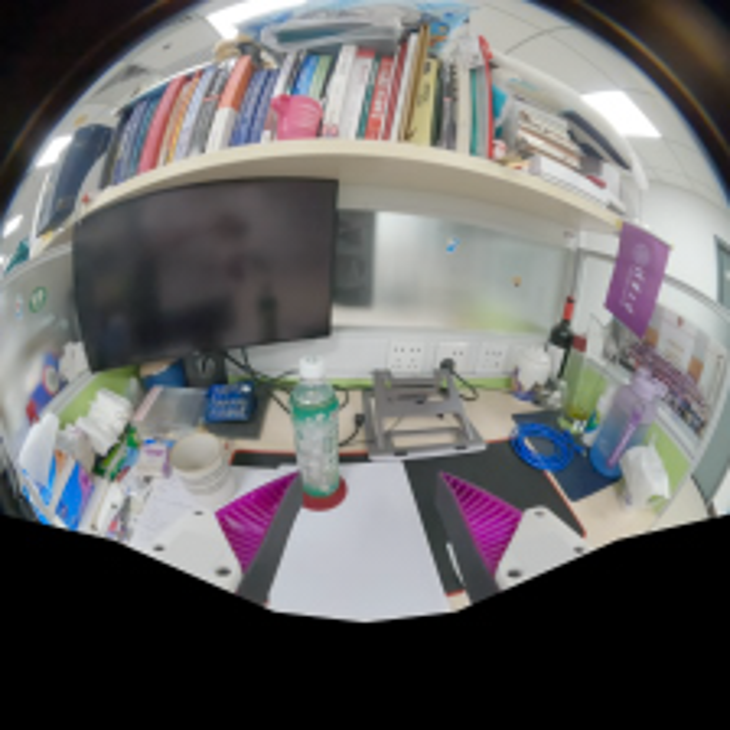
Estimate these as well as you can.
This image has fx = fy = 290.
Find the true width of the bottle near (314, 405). 2 in
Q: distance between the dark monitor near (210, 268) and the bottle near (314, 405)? 13 in
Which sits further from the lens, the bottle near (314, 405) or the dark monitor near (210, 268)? the dark monitor
